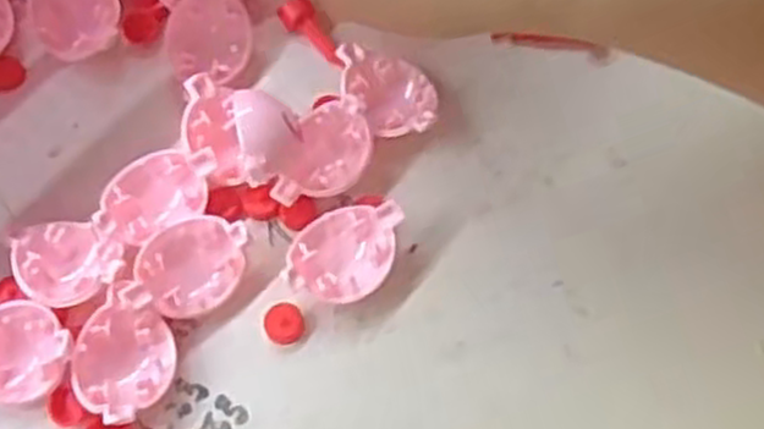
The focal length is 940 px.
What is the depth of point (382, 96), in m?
0.31
